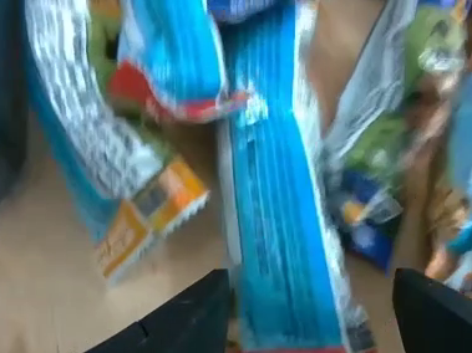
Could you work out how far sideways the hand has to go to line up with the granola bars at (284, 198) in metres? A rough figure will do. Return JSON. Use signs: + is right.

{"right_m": -0.01}

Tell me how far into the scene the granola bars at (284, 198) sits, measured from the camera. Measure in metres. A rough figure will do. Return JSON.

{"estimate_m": 0.10}

